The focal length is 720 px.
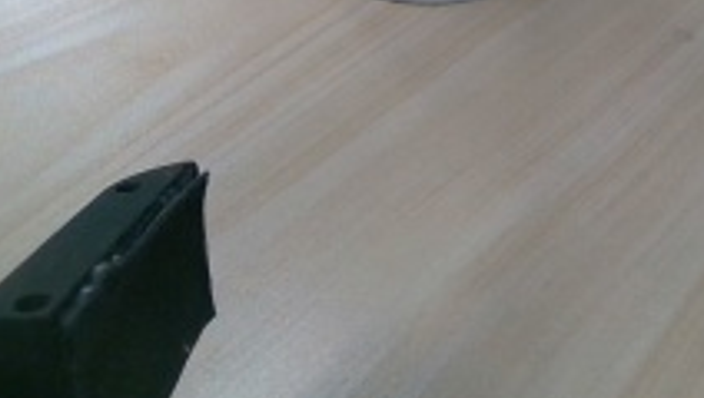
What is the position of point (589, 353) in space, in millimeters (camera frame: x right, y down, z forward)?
(48, 31, 145)

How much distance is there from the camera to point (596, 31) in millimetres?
203

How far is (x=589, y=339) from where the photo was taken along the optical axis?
146 millimetres

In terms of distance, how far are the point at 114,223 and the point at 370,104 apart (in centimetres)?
10.8

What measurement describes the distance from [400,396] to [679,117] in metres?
0.108

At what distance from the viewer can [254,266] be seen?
15.4 centimetres

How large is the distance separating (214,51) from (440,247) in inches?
3.18

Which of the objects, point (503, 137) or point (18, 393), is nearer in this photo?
point (18, 393)

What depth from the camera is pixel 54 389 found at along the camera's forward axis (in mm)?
68

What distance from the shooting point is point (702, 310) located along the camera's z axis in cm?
15.1

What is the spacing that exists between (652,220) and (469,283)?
0.048m

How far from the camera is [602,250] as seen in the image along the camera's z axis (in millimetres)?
159

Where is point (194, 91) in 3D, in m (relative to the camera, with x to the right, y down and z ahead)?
(-0.039, -0.027, 0.182)

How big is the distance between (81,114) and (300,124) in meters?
0.052

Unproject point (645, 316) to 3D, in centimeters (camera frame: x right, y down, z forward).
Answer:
(6.3, 2.5, 15.0)

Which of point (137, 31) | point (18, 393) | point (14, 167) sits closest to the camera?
point (18, 393)

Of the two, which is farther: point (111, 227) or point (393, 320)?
point (393, 320)

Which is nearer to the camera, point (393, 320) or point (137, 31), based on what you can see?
point (393, 320)

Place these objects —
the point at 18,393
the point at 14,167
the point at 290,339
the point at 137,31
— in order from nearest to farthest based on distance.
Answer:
the point at 18,393, the point at 290,339, the point at 14,167, the point at 137,31

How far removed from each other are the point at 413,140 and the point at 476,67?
0.107 ft

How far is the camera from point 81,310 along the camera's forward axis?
68mm

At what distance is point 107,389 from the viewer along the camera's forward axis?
0.074m

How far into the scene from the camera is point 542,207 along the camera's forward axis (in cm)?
16.5
